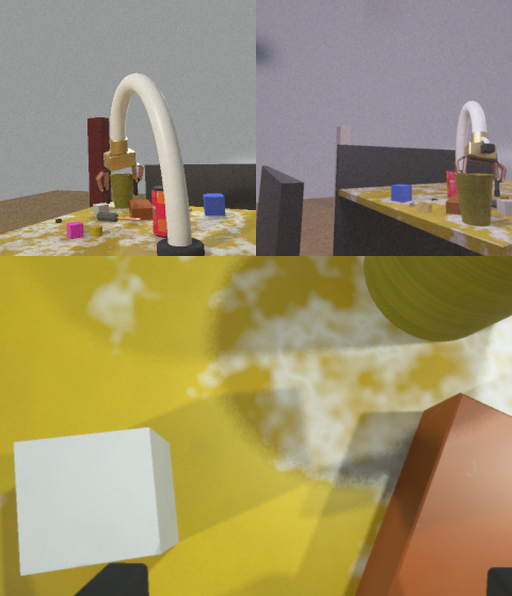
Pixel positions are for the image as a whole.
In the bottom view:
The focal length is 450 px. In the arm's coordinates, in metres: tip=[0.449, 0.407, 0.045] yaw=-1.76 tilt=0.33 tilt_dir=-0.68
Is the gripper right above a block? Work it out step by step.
Block: at (94, 499)
Spot straight below the gripper: (294, 565)
Offset right in the image ≈ -0.060 m
Offset up in the image ≈ 0.023 m
Image right, in the arm's axes = (cos(yaw), sin(yaw)) = (cos(-1.76), sin(-1.76)) = (-0.188, -0.982)
Image up, in the arm's axes = (-sin(yaw), cos(yaw)) = (0.982, -0.188)
Move = offset right × image right + offset up × image up = -0.060 × (-0.188, -0.982) + 0.023 × (0.982, -0.188) = (0.034, 0.055) m
New position = tip + move = (0.449, 0.407) + (0.034, 0.055) = (0.483, 0.462) m
Distance to move = √(0.034² + 0.055²) = 0.065 m
Lined up (within 0.02 m)? 0.065 ≥ 0.02, so no
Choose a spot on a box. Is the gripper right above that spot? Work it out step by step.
Box: at (467, 526)
Spot straight below the gripper: (294, 565)
Offset right in the image ≈ 0.051 m
Offset up in the image ≈ 0.016 m
Image right, in the arm's axes = (cos(yaw), sin(yaw)) = (cos(-1.76), sin(-1.76)) = (-0.188, -0.982)
Image up, in the arm's axes = (-sin(yaw), cos(yaw)) = (0.982, -0.188)
Move = offset right × image right + offset up × image up = 0.051 × (-0.188, -0.982) + 0.016 × (0.982, -0.188) = (0.006, -0.053) m
New position = tip + move = (0.449, 0.407) + (0.006, -0.053) = (0.455, 0.354) m
Distance to move = √(0.006² + (-0.053)²) = 0.053 m
Lined up (within 0.02 m)? 0.053 ≥ 0.02, so no
